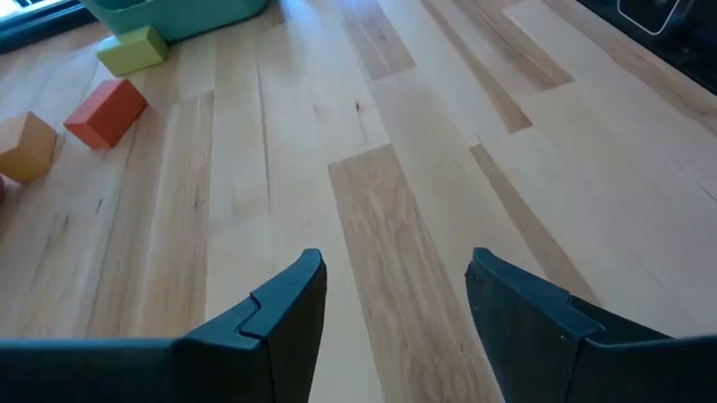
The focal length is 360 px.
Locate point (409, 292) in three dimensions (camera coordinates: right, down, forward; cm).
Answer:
(2.4, 4.5, 18.6)

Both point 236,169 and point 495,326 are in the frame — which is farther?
point 236,169

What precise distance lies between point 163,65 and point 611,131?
428 millimetres

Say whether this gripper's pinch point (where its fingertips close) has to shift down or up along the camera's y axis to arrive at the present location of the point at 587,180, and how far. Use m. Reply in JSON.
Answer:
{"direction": "up", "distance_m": 0.033}

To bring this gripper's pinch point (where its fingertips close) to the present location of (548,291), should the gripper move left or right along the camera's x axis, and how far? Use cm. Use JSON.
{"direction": "right", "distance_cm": 2.9}

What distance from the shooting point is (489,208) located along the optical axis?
8.03 inches

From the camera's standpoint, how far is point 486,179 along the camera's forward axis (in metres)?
0.215

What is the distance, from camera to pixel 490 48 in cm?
28.7

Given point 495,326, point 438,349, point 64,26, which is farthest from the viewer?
point 64,26

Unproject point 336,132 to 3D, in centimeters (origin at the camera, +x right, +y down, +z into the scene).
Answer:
(-1.9, -5.4, 27.0)

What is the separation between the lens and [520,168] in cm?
21.5

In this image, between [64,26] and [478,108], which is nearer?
[478,108]

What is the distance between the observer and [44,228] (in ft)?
0.920

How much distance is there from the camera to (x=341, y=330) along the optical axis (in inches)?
7.16

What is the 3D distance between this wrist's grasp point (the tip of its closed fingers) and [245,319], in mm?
55

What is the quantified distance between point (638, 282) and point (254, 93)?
0.306 meters

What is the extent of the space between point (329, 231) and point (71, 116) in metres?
0.273

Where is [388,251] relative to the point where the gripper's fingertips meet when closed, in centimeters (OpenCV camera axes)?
(0.5, 0.7, 9.3)

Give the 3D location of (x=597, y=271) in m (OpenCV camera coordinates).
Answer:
(0.112, 0.032, 0.171)

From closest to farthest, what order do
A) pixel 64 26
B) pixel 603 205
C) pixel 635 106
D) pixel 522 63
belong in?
pixel 603 205 < pixel 635 106 < pixel 522 63 < pixel 64 26

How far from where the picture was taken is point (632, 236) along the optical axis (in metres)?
0.177

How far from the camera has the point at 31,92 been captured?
436 mm

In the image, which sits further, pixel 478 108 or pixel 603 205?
pixel 478 108

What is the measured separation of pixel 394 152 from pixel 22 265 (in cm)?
28.1

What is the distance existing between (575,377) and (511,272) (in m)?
0.030

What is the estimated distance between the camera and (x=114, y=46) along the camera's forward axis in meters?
0.384

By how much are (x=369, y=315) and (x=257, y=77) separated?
0.840 ft
